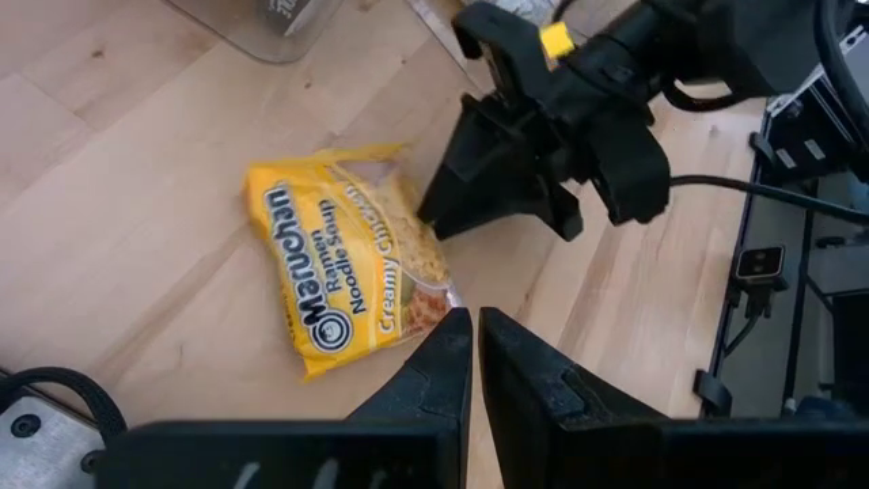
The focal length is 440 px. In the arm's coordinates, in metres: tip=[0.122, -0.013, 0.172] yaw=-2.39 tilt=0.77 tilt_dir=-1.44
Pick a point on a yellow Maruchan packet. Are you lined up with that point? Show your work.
Yellow Maruchan packet: pixel (370, 294)
Going straight down, the gripper lands at: (318, 347)
Offset right in the image ≈ 0.026 m
Offset up in the image ≈ 0.031 m
Image right, in the arm's axes = (cos(yaw), sin(yaw)) = (cos(-2.39), sin(-2.39)) = (-0.731, -0.683)
Image up, in the arm's axes = (-sin(yaw), cos(yaw)) = (0.683, -0.731)
Move = offset right × image right + offset up × image up = 0.026 × (-0.731, -0.683) + 0.031 × (0.683, -0.731) = (0.002, -0.040) m
New position = tip + move = (0.122, -0.013) + (0.002, -0.040) = (0.124, -0.053) m
Length of the move = √(0.002² + (-0.040)²) = 0.040 m
Lined up (within 0.02 m)? 0.040 ≥ 0.02, so no
